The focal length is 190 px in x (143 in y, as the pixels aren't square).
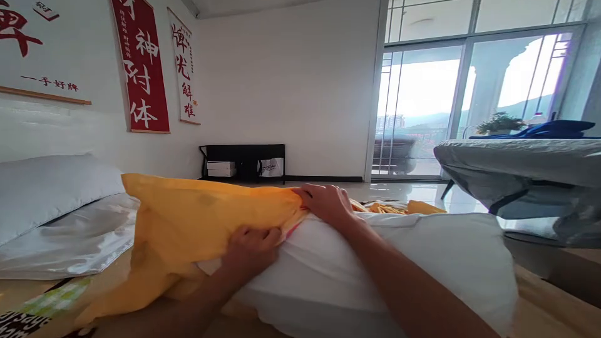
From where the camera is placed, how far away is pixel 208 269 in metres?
0.323

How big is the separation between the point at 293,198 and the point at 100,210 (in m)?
0.828

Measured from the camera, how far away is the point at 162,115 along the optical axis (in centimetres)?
163.4

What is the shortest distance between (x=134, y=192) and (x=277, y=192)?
0.996ft

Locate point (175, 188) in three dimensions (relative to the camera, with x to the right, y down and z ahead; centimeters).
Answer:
(-26.2, 5.7, 35.9)

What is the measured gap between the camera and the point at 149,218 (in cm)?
33.8

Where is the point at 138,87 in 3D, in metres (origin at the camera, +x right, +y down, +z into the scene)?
(-1.324, -0.902, 1.296)

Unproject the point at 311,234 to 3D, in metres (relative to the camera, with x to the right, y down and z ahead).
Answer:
(0.013, 0.143, 0.343)

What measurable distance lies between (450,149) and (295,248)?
164.3 centimetres

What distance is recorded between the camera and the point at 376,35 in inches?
96.09

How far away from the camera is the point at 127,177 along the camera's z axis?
1.096ft

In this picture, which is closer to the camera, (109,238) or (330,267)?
(330,267)

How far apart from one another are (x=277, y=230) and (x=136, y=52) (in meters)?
2.077

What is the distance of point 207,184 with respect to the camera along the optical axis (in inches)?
15.20

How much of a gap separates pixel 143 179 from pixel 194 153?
2.160 meters

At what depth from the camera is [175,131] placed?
1.820 meters

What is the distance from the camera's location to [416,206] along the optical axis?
840 millimetres

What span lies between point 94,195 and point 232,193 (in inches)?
32.74

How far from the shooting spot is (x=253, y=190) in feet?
1.309
